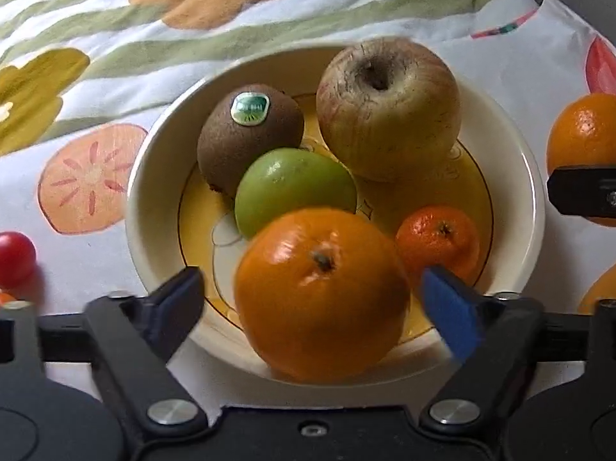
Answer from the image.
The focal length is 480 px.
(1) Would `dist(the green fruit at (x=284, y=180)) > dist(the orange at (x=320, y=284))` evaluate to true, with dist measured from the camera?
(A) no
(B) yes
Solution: B
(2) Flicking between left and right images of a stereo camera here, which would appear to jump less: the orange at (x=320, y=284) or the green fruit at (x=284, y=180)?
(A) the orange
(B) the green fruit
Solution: B
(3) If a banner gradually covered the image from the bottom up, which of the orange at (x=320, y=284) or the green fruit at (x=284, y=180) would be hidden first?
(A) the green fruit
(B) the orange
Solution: B
